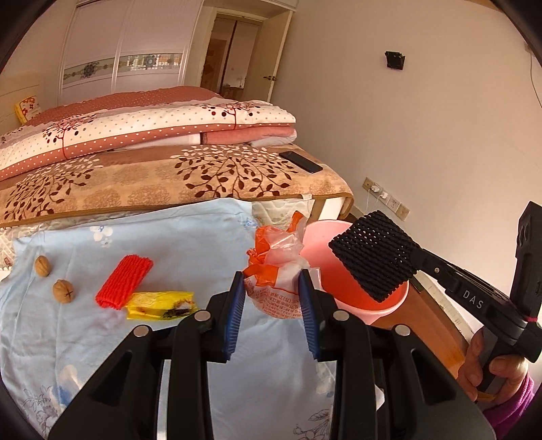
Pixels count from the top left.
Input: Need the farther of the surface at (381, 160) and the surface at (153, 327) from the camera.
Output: The surface at (381, 160).
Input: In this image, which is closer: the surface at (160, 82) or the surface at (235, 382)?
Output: The surface at (235, 382).
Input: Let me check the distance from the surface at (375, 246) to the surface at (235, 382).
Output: ~8.5 inches.
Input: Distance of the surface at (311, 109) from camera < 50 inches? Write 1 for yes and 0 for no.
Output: 0
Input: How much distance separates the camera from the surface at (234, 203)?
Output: ~16.5 inches.
